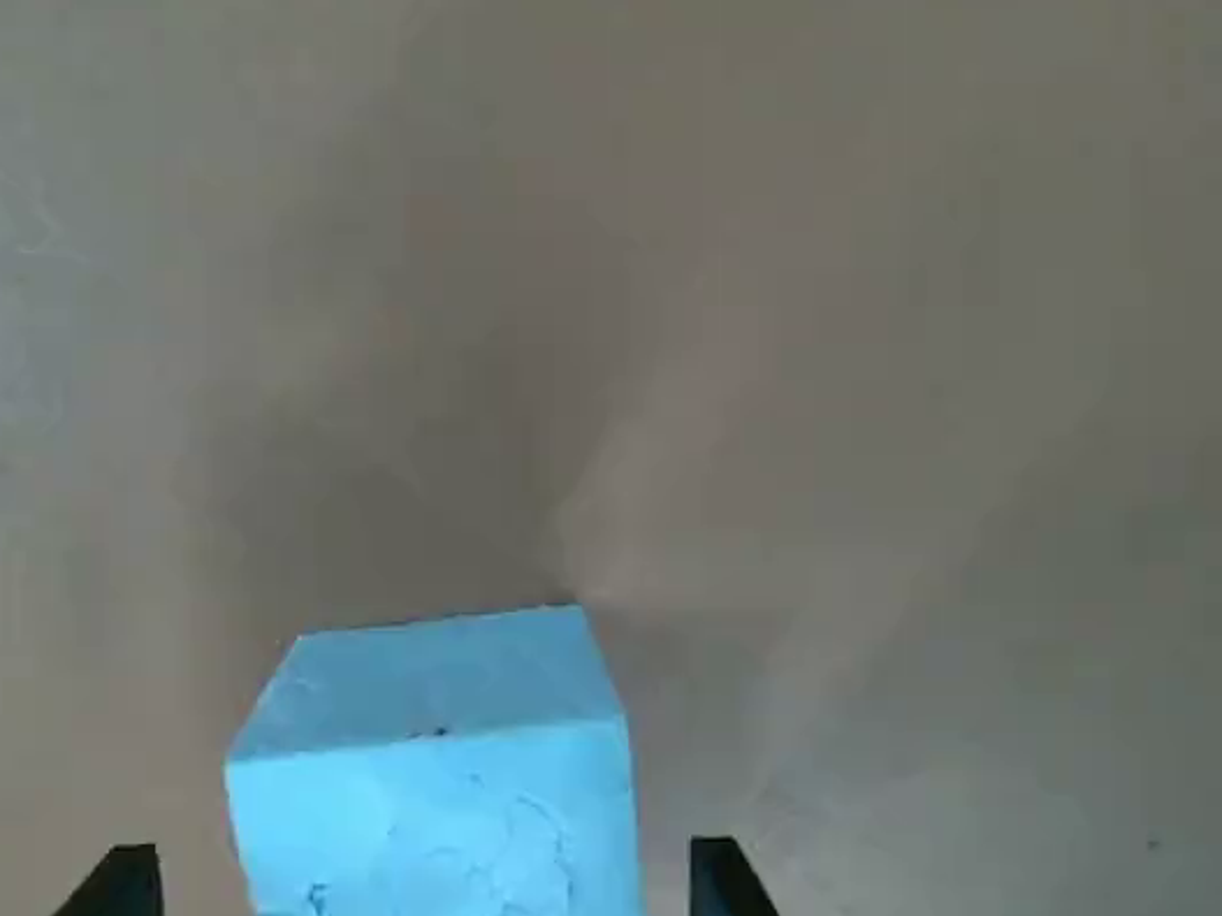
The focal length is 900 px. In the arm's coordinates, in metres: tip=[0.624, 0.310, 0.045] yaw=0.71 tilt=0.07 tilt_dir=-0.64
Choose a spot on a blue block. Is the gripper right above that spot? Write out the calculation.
Blue block: at (448, 898)
Where the gripper would land: (433, 847)
Offset right in the picture ~ 0.003 m
Offset up in the picture ~ 0.004 m
Picture right, in the arm's axes = (cos(yaw), sin(yaw)) = (cos(0.71), sin(0.71)) = (0.758, 0.652)
Picture up, in the arm's axes = (-sin(yaw), cos(yaw)) = (-0.652, 0.758)
Move = offset right * picture right + offset up * picture up = 0.003 * (0.758, 0.652) + 0.004 * (-0.652, 0.758) = (0.000, 0.005) m
Target = tip + move = (0.624, 0.310) + (0.000, 0.005) = (0.624, 0.315) m
Distance to move = sqrt(0.000**2 + 0.005**2) = 0.005 m
Lined up (within 0.02 m)? 0.005 < 0.02, so yes
